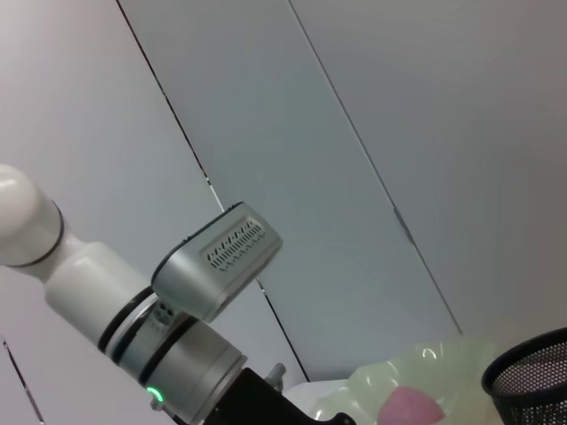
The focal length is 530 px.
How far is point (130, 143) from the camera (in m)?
0.931
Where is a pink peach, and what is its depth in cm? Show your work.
Pixel: (412, 409)
Edges: (382, 405), (439, 405)
Span in the image = 439 - 382 = 57 px
Actual span ≈ 5.4 cm
Depth = focal length × actual span / span in the image = 530 × 5.4 / 57 = 50.2 cm
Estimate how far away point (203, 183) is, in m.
0.975
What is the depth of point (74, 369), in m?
0.801
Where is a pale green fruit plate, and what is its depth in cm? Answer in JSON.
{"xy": [443, 372], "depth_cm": 58.7}
